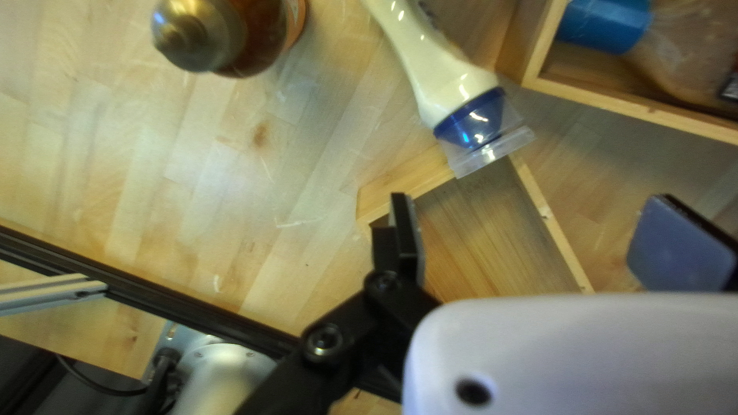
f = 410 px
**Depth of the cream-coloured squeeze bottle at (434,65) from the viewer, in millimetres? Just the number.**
233

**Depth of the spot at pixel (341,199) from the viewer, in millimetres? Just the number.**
360

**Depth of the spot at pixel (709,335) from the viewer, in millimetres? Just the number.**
71

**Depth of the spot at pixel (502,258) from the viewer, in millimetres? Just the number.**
376

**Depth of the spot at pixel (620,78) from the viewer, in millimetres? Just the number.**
300

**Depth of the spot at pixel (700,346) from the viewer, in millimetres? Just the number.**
69

